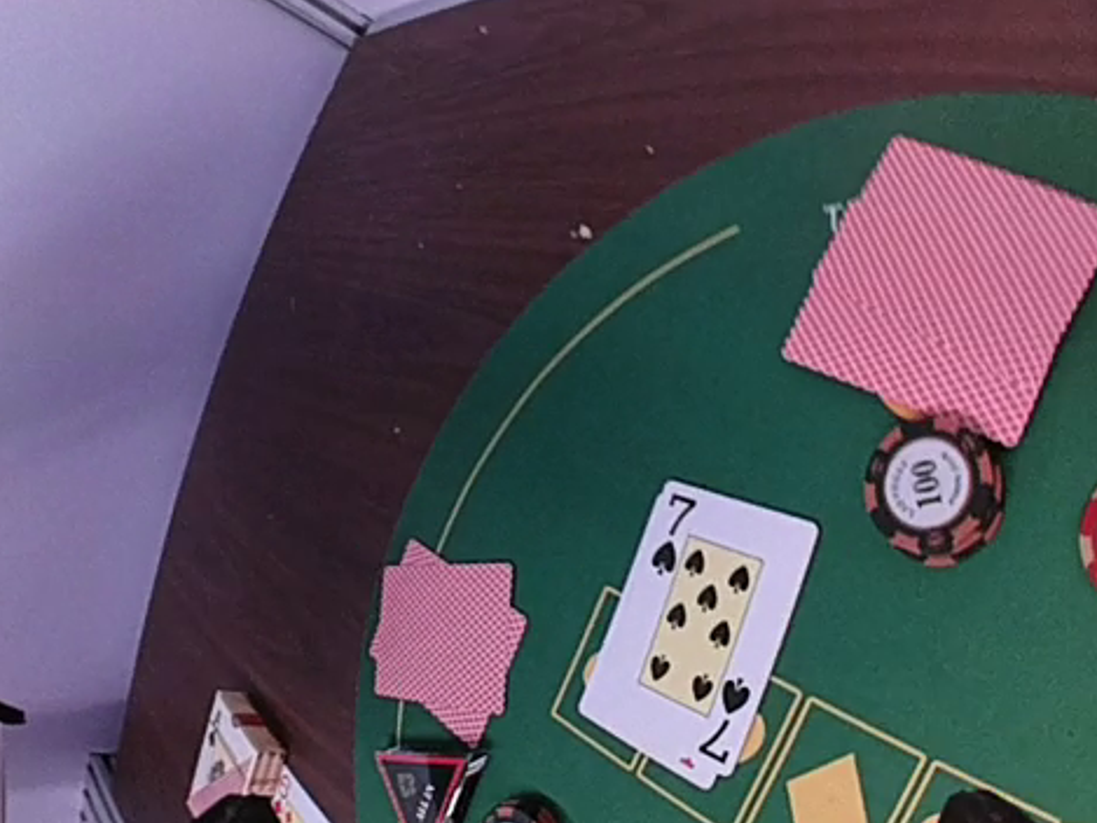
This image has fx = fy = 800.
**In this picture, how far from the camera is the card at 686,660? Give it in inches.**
It's about 10.4 inches away.

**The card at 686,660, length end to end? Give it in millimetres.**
About 96 millimetres, I think.

